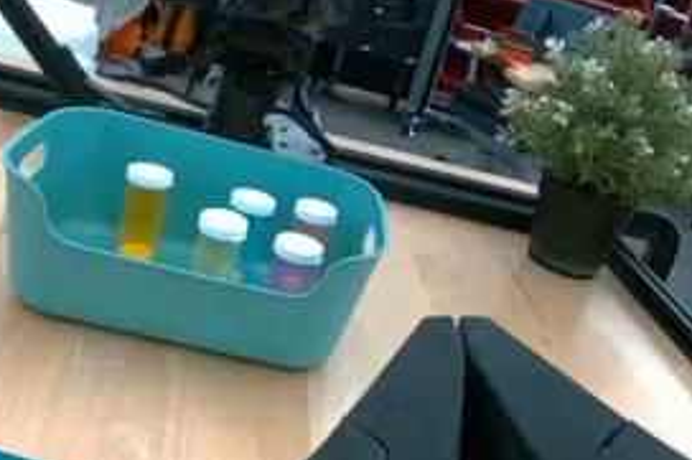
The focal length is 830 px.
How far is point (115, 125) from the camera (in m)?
0.52
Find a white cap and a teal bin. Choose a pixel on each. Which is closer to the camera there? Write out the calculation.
White cap: pixel (151, 176), depth ~ 47.8 cm
Teal bin: pixel (82, 283), depth ~ 41.0 cm
Depths: 41.0 < 47.8
Answer: teal bin
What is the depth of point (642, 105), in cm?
62.2
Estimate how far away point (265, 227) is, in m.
0.54
